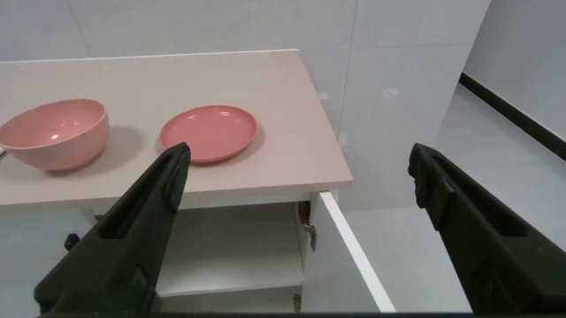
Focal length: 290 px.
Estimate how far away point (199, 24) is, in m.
0.810
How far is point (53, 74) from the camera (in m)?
0.748
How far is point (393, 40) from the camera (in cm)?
88.3
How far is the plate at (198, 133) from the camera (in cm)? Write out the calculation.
Physical span ≈ 16.5 cm
Opposite edges: (160, 136), (256, 130)
Span in the image = √((256 - 160)² + (136 - 130)²) = 96 px
Distance from the camera = focal length × physical span / span in the image = 290 × 16.5 / 96 = 49.8 cm
